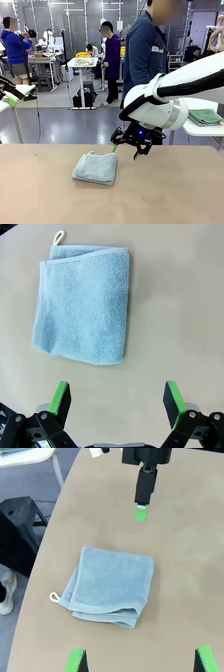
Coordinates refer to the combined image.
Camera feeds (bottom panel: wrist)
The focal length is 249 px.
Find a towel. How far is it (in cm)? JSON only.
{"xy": [108, 585], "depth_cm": 57.9}
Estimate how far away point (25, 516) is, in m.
1.321
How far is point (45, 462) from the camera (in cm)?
221.1
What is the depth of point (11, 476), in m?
2.139
